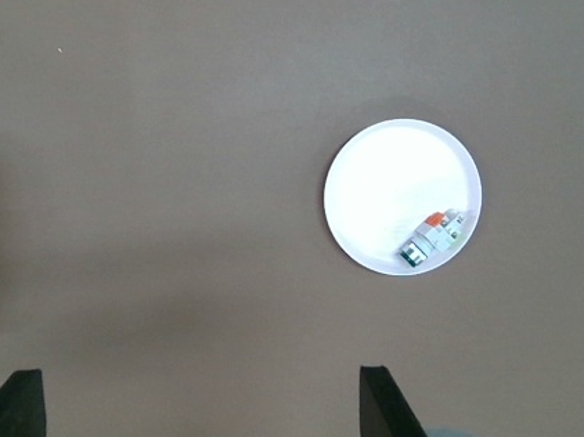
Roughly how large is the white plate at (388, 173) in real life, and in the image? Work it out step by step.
Actual size ≈ 18.8 cm
Opposite edges: (323, 197), (482, 197)
Apparent size = 482 - 323 = 159 px
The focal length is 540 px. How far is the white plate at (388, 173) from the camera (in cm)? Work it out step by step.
Distance from the camera = focal length * actual size / apparent size = 540 * 18.8 / 159 = 63.8 cm
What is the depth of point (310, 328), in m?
0.66
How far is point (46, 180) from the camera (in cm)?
65.3
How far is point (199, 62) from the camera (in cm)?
64.0
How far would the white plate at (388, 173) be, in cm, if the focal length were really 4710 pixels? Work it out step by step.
Distance from the camera = focal length * actual size / apparent size = 4710 * 18.8 / 159 = 556.9 cm
